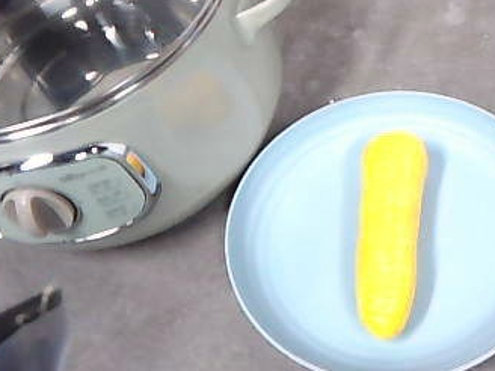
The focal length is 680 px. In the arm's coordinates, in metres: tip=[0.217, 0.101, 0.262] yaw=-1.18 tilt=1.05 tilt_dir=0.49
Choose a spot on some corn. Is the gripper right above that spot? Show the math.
Corn: pixel (391, 231)
Going straight down, the gripper lands: below the picture
Offset right in the picture ≈ 0.015 m
Offset up in the picture ≈ 0.150 m
Picture right, in the arm's axes = (cos(yaw), sin(yaw)) = (cos(-1.18), sin(-1.18)) = (0.381, -0.925)
Picture up, in the arm's axes = (-sin(yaw), cos(yaw)) = (0.925, 0.381)
Move = offset right × picture right + offset up × picture up = 0.015 × (0.381, -0.925) + 0.150 × (0.925, 0.381) = (0.144, 0.043) m
Goal = tip + move = (0.217, 0.101) + (0.144, 0.043) = (0.361, 0.144) m
Length of the move = √(0.144² + 0.043²) = 0.150 m
Lined up (within 0.02 m)? 0.150 ≥ 0.02, so no
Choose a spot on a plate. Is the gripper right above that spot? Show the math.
Plate: pixel (492, 193)
Going straight down, the gripper lands: below the picture
Offset right in the picture ≈ 0.079 m
Offset up in the picture ≈ 0.191 m
Picture right, in the arm's axes = (cos(yaw), sin(yaw)) = (cos(-1.18), sin(-1.18)) = (0.381, -0.925)
Picture up, in the arm's axes = (-sin(yaw), cos(yaw)) = (0.925, 0.381)
Move = offset right × picture right + offset up × picture up = 0.079 × (0.381, -0.925) + 0.191 × (0.925, 0.381) = (0.207, 0.000) m
Goal = tip + move = (0.217, 0.101) + (0.207, 0.000) = (0.424, 0.101) m
Length of the move = √(0.207² + 0.000²) = 0.207 m
Lined up (within 0.02 m)? 0.207 ≥ 0.02, so no
